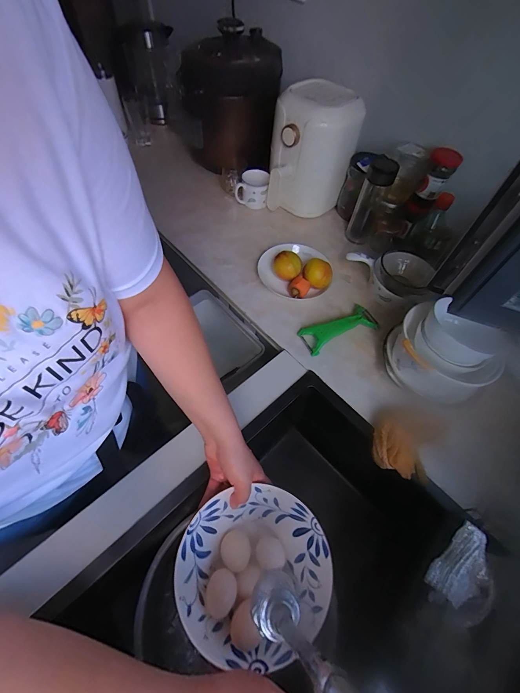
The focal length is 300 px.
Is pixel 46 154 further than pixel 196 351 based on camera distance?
No

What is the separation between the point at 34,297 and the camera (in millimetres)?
211

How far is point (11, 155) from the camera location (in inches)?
6.83

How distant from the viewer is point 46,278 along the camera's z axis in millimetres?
211

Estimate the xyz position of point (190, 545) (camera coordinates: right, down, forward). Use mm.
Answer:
(-93, 267, 408)

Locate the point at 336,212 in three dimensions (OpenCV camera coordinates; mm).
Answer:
(216, -378, 861)

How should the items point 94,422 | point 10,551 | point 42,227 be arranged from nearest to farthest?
point 42,227 → point 94,422 → point 10,551

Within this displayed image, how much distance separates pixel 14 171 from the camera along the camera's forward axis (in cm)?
17.7

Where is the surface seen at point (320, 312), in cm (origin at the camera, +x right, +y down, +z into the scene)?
(13.9, -7.7, 69.7)

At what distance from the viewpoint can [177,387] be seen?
392 millimetres

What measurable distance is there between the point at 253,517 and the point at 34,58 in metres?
0.528

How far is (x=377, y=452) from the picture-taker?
512mm

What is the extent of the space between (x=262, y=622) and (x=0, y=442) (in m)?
0.294

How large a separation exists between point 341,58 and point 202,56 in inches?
20.34

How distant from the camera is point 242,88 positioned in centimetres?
75.8

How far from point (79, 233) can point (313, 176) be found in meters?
0.680

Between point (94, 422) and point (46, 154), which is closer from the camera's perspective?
point (46, 154)

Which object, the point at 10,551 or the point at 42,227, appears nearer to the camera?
the point at 42,227

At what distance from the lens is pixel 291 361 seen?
2.047 feet

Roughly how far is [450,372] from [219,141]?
2.622 feet

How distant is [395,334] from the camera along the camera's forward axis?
605 mm

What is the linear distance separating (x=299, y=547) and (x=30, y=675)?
315 mm

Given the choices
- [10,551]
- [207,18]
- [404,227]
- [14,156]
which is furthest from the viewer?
[207,18]
